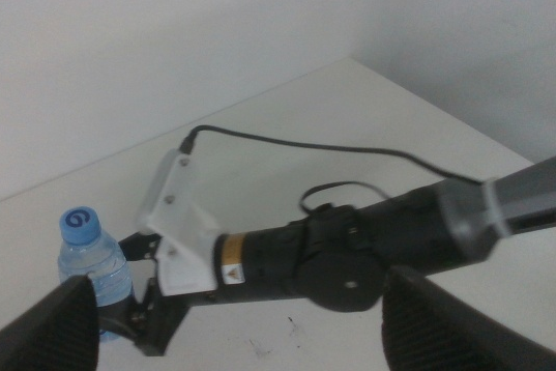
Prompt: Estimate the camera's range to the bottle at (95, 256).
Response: Somewhere near 15.6 inches.

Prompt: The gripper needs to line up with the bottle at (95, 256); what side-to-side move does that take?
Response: It comes to 4.5 inches to the left.

